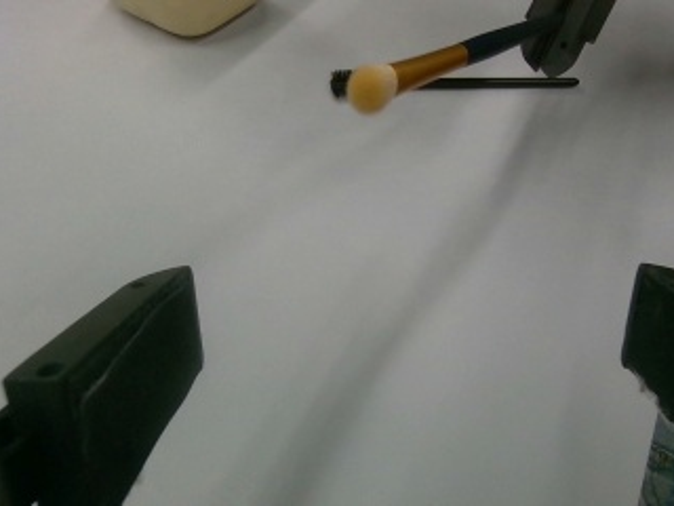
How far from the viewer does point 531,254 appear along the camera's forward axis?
21.4 cm

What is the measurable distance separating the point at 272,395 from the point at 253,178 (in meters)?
0.11

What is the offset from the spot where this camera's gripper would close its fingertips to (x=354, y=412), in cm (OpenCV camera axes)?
(-1.0, 5.1, 5.7)

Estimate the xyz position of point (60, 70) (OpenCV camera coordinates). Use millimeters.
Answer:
(-154, -101, 263)

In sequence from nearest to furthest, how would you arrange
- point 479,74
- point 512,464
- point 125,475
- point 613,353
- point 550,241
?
point 125,475, point 512,464, point 613,353, point 550,241, point 479,74

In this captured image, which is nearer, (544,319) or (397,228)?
(544,319)

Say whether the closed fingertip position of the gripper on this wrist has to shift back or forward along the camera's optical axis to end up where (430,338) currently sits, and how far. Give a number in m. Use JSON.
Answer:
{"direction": "forward", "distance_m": 0.075}

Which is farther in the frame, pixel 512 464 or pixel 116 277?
pixel 116 277

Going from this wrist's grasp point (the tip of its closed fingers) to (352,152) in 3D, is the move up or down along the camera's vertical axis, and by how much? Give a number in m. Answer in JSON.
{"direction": "up", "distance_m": 0.061}

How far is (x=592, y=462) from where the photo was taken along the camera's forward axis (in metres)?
0.16

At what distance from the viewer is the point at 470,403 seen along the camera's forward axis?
6.83 inches

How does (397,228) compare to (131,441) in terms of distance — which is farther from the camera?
(397,228)

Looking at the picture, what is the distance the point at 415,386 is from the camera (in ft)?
0.58

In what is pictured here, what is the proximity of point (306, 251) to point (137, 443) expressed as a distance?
0.14 meters

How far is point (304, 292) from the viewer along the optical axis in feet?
0.64

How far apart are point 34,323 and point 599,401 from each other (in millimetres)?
223

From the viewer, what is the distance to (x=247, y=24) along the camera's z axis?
0.30m

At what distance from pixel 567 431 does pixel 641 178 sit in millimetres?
161

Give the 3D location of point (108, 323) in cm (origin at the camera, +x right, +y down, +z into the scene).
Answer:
(-3.4, 1.1, 7.1)

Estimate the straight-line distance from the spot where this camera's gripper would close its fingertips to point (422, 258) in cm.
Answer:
9.9

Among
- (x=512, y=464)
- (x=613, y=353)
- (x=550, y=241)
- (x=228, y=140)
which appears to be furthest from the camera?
(x=228, y=140)

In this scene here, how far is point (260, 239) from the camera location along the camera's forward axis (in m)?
0.21

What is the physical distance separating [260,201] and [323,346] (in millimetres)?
79

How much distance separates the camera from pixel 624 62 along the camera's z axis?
31.1cm

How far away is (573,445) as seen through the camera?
0.17 meters

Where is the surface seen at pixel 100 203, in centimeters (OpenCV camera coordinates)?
(-10.8, -2.3, 21.5)

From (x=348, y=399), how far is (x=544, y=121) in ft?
0.68
